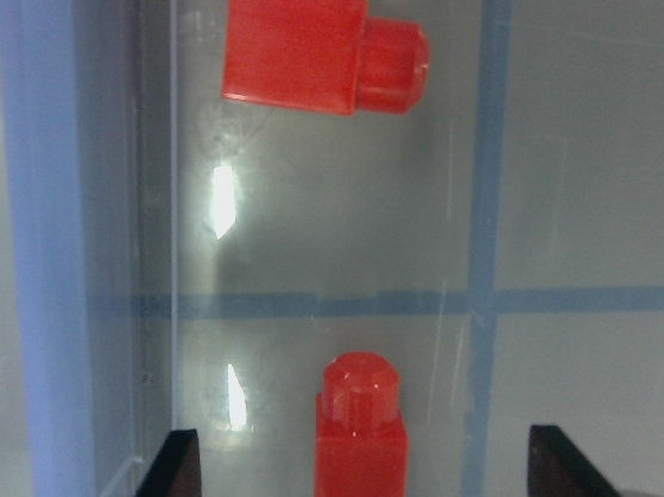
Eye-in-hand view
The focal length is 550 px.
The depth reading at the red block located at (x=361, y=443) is 197 millimeters.
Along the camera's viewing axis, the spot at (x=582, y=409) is 235 millimeters out.
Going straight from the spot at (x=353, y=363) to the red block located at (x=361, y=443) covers 29 millimeters.
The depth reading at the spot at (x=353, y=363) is 212 millimeters.
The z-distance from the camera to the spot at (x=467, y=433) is 235 millimeters.
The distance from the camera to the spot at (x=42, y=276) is 204 millimeters.
